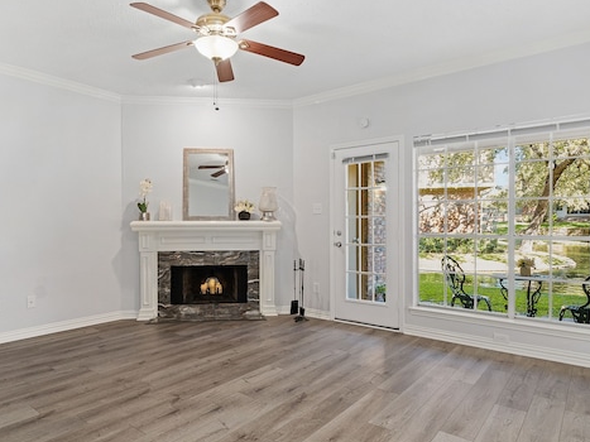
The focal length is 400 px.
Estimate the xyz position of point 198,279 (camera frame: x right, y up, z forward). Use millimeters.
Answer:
(-1236, -757, 5020)

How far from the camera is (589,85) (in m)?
3.40

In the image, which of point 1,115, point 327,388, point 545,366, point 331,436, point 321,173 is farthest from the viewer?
point 321,173

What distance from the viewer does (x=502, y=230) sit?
13.0ft

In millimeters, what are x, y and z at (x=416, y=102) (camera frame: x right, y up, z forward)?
(1277, 1244, 4283)

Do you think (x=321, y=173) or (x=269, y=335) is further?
(x=321, y=173)

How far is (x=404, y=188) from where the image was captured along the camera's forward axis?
433 centimetres

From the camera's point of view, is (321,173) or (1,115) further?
(321,173)

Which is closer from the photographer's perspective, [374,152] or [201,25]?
[201,25]

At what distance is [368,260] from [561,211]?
191 centimetres

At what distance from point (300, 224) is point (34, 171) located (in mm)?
3057

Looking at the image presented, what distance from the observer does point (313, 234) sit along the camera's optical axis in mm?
5029

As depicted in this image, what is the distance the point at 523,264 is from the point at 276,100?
136 inches

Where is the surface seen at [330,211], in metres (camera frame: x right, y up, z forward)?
(0.43, 0.11, 4.89)

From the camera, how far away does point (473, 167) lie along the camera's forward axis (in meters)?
4.01

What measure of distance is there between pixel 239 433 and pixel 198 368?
1.09 meters

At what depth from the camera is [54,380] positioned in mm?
2864

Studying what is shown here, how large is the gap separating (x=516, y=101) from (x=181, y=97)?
3693 millimetres

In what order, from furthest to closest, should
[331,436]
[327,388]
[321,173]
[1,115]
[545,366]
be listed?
[321,173] → [1,115] → [545,366] → [327,388] → [331,436]

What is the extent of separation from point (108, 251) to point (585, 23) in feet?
16.9

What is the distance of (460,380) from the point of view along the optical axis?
2.97 m

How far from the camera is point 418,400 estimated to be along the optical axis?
261cm

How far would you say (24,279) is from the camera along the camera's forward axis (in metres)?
4.01
